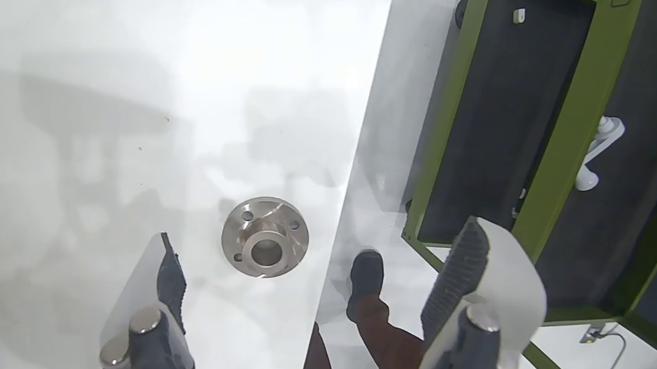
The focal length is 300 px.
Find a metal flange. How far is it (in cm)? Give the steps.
Position in the image: (264, 234)
Opposite edges: (222, 237), (308, 237)
Size in the image = 308 - 222 = 86 px
Real size: about 5.4 cm
Distance = focal length * real size / size in the image = 300 * 5.4 / 86 = 18.8 cm
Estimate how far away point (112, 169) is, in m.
0.163
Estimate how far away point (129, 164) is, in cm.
16.3
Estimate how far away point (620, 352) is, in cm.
141.3
